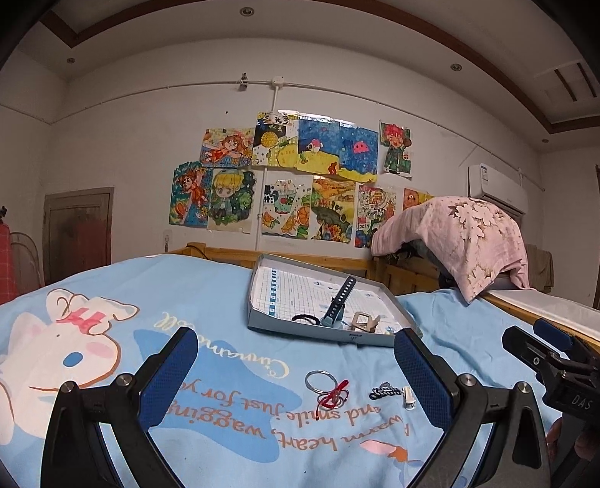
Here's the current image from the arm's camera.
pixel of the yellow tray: no yellow tray visible
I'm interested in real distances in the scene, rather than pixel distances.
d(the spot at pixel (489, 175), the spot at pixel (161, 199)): 222 cm
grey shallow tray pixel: (300, 328)
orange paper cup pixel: no orange paper cup in this image
